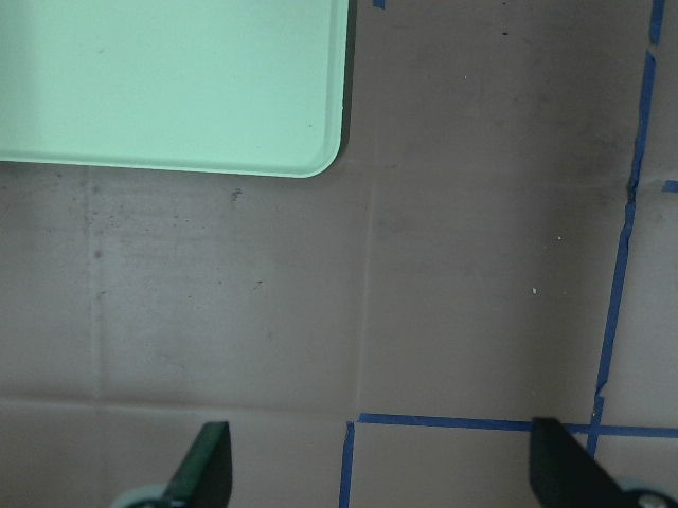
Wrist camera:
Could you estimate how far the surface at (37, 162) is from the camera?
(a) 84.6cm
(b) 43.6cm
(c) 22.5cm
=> (b) 43.6cm
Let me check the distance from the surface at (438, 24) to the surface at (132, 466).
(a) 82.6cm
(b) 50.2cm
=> (b) 50.2cm
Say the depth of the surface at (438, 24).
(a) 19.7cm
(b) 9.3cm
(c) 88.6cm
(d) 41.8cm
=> (d) 41.8cm
